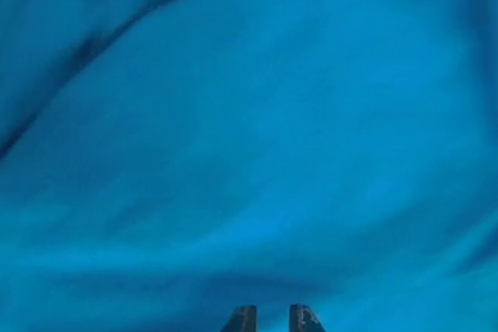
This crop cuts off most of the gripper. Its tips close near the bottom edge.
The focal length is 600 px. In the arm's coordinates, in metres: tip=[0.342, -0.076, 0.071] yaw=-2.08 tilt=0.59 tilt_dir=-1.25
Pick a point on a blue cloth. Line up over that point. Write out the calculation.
Blue cloth: pixel (413, 108)
Where the gripper would land: (209, 237)
Offset right in the image ≈ 0.072 m
Offset up in the image ≈ 0.032 m
Image right, in the arm's axes = (cos(yaw), sin(yaw)) = (cos(-2.08), sin(-2.08)) = (-0.487, -0.873)
Image up, in the arm's axes = (-sin(yaw), cos(yaw)) = (0.873, -0.487)
Move = offset right × image right + offset up × image up = 0.072 × (-0.487, -0.873) + 0.032 × (0.873, -0.487) = (-0.007, -0.078) m
Target = tip + move = (0.342, -0.076) + (-0.007, -0.078) = (0.335, -0.154) m
Length of the move = √((-0.007)² + (-0.078)²) = 0.078 m
Lined up before the move (within 0.02 m)? 0.078 ≥ 0.02, so no
